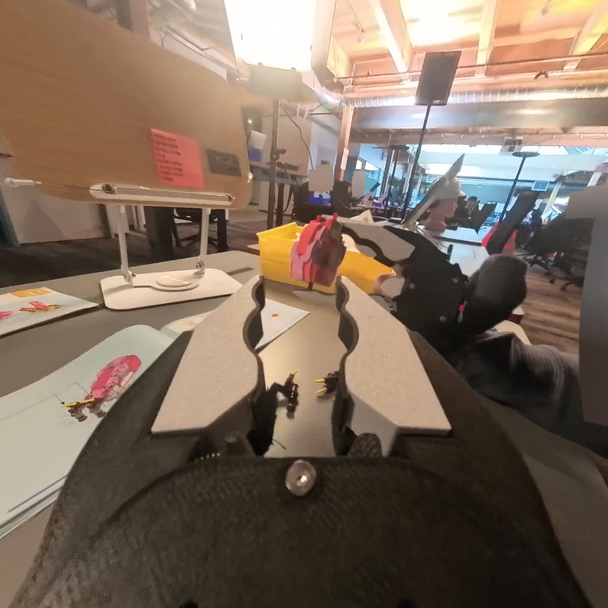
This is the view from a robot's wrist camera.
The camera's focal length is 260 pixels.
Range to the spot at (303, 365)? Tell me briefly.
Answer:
30.8 centimeters from the camera.
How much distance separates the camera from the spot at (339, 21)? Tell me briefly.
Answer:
Depth: 400.3 centimeters.
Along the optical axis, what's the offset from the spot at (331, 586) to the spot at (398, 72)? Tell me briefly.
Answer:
The spot at (398, 72) sits 453.8 centimeters further back.
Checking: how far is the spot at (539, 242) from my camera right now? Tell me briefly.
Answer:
Approximately 407.7 centimeters.
